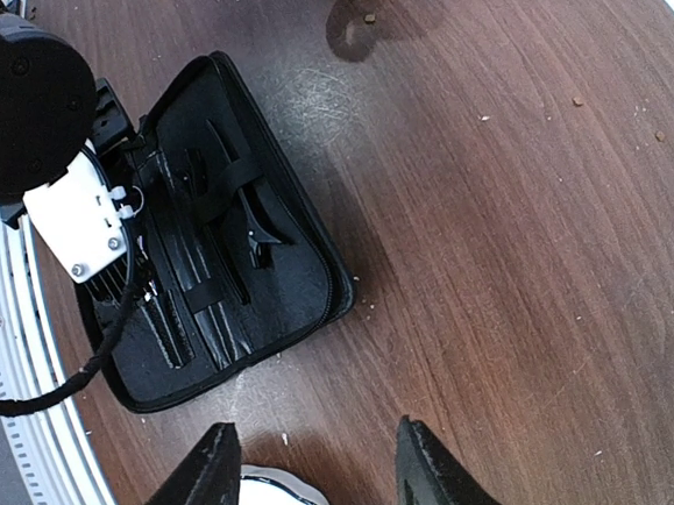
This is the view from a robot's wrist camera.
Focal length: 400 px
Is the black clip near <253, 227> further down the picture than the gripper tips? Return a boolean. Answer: False.
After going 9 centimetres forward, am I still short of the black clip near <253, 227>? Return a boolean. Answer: true
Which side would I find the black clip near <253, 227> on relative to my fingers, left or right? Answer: Should be left.
